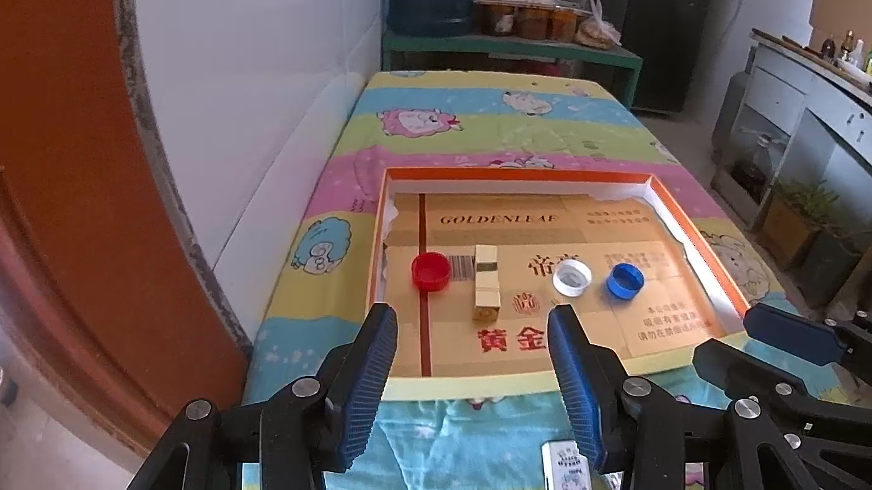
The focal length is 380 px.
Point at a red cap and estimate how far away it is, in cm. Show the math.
Position in the image: (432, 269)
Endpoints: (411, 271), (451, 271)
Size in pixels = 451 − 411 = 40 px
Actual size ≈ 3.1 cm
Depth = focal length × actual size / size in pixels = 380 × 3.1 / 40 = 29.4 cm
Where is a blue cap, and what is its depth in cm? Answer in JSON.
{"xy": [625, 280], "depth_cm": 30.8}
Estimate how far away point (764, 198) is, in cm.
118.9
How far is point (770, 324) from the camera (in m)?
0.142
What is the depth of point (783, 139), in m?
1.140
